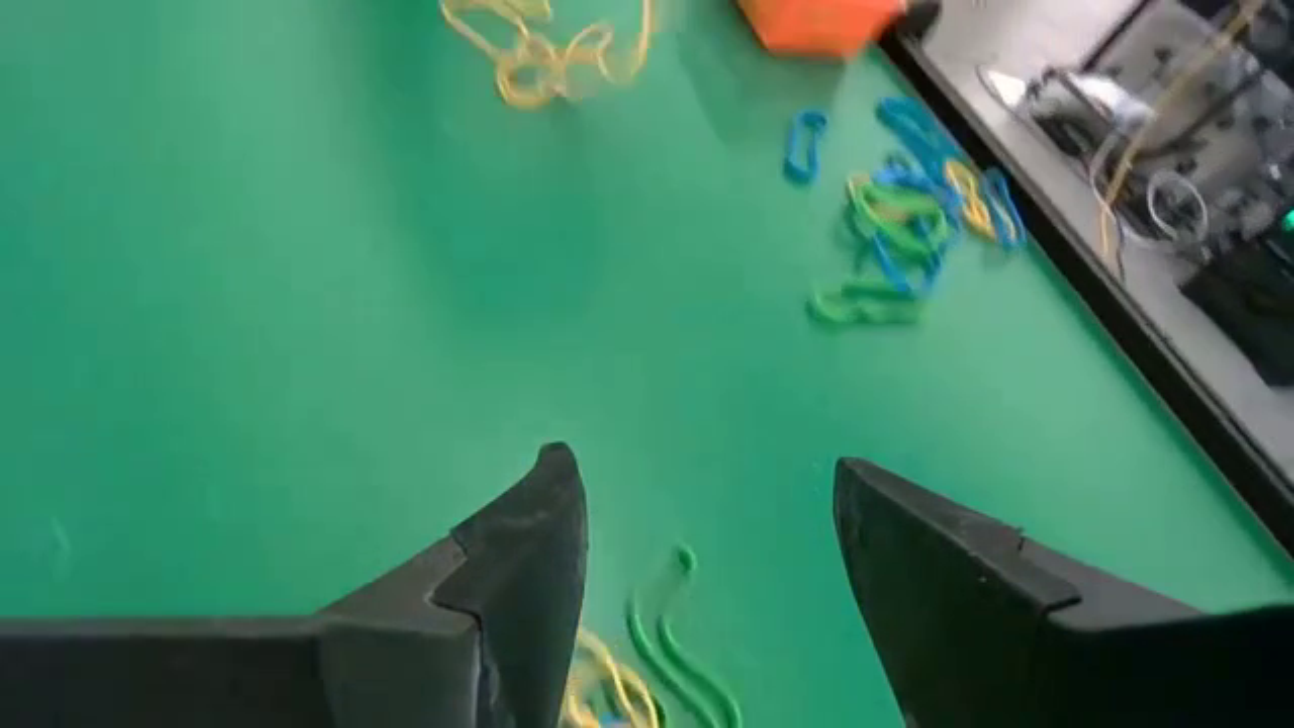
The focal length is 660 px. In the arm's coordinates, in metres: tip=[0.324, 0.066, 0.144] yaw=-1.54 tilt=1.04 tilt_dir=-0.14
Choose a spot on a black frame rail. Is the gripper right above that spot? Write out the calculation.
Black frame rail: pixel (1256, 476)
Spot straight below the gripper: (564, 675)
Offset right in the image ≈ 0.401 m
Offset up in the image ≈ 0.134 m
Image right, in the arm's axes = (cos(yaw), sin(yaw)) = (cos(-1.54), sin(-1.54)) = (0.031, -1.000)
Image up, in the arm's axes = (-sin(yaw), cos(yaw)) = (1.000, 0.031)
Move = offset right * image right + offset up * image up = 0.401 * (0.031, -1.000) + 0.134 * (1.000, 0.031) = (0.146, -0.397) m
Goal = tip + move = (0.324, 0.066) + (0.146, -0.397) = (0.470, -0.331) m
Distance to move = sqrt(0.146^2 + (-0.397)^2) = 0.423 m
Lined up (within 0.02 m)? 0.423 >= 0.02, so no
